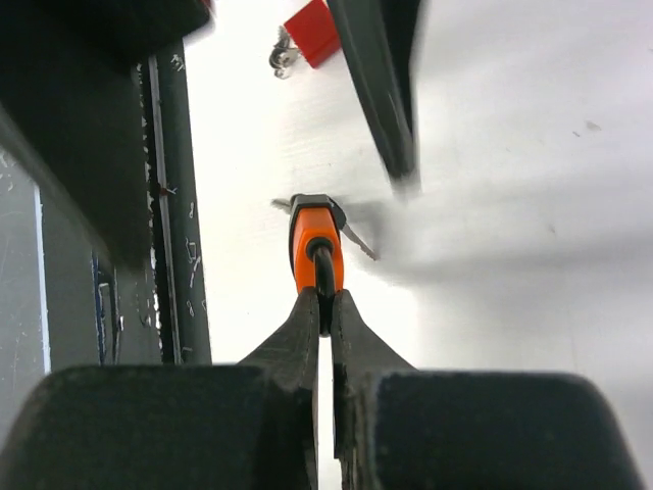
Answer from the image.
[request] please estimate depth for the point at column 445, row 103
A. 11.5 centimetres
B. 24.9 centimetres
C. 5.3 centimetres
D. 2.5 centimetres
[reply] B.
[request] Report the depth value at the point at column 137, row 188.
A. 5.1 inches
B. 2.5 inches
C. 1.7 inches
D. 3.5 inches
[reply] A.
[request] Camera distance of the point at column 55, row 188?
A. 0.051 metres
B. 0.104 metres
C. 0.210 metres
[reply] B.
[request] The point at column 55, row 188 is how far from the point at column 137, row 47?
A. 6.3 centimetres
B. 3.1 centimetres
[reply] A.
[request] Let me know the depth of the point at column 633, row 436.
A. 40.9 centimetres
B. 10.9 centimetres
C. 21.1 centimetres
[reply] C.
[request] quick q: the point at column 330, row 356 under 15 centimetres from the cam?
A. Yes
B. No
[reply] A.
